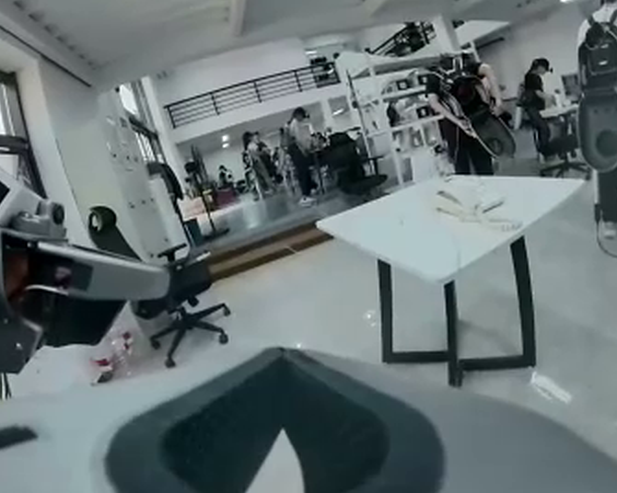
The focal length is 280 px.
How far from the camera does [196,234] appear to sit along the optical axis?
4.090 m

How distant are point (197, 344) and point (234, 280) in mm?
1105

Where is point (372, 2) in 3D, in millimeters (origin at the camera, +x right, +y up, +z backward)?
(908, 3195, -2843)

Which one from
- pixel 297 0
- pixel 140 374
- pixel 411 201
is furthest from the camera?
pixel 297 0

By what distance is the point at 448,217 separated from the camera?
769 mm

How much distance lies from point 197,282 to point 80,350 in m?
0.896

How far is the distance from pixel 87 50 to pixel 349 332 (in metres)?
3.602

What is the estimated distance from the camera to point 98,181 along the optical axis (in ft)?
5.957

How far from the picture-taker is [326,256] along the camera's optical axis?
9.053 ft

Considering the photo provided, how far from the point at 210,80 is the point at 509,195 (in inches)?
192.62

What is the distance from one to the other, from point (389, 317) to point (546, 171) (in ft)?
11.180

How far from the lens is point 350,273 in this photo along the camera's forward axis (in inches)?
89.96

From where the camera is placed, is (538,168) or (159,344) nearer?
(159,344)

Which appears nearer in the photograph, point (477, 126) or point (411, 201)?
point (411, 201)

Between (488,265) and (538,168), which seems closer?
(488,265)

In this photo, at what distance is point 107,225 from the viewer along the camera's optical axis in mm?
1502

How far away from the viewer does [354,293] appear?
1.988 meters

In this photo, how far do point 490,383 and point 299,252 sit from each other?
231.9 cm

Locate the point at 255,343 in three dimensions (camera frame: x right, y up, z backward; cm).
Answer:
(-33.8, -62.8, -174.3)

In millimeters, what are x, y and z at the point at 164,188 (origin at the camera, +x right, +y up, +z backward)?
(-1766, 692, -3114)

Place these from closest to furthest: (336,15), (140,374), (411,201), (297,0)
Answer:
1. (411,201)
2. (140,374)
3. (297,0)
4. (336,15)

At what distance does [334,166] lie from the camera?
3.409 m

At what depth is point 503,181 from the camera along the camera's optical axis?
0.894 m
